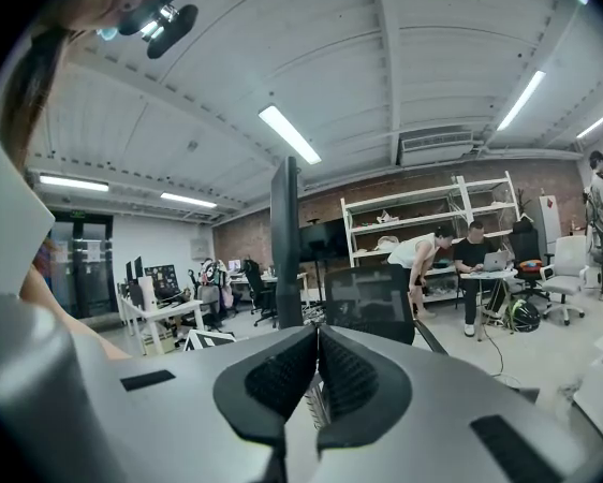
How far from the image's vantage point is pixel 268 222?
4.39 m

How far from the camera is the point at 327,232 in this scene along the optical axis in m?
3.14

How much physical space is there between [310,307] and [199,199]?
133.87 inches

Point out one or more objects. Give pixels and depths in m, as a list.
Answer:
- dark upright bar [285, 237]: 0.241 m

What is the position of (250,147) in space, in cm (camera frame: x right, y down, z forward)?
(-80.6, -144.6, 231.3)

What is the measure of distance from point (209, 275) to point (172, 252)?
10.332 ft

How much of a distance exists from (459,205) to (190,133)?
4704 millimetres

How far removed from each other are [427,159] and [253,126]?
3152 mm

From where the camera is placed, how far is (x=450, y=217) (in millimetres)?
2267

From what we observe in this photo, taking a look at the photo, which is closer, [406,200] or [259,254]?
[406,200]

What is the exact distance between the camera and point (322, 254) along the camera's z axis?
3205 mm

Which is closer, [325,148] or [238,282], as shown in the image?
[325,148]

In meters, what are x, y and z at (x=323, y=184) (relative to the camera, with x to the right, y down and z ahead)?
(0.497, -1.342, 3.665)

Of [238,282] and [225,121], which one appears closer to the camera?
[225,121]

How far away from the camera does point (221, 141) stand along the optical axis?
221.4cm

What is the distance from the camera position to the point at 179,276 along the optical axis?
4.38 meters

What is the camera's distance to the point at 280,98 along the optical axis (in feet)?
5.38

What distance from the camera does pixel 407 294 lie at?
0.78 m
